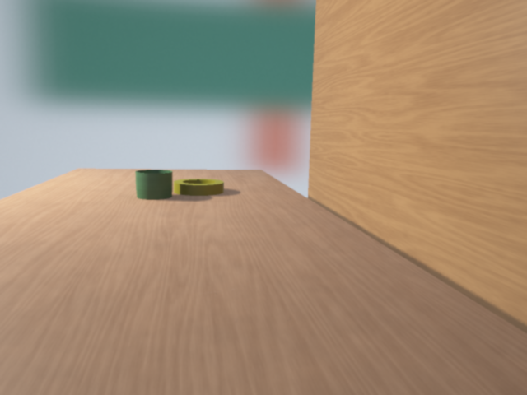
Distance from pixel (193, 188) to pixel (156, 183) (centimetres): 9.3
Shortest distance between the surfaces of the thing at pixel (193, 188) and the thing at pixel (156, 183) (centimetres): 2.3
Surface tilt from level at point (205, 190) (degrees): 90
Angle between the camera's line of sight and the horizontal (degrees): 9
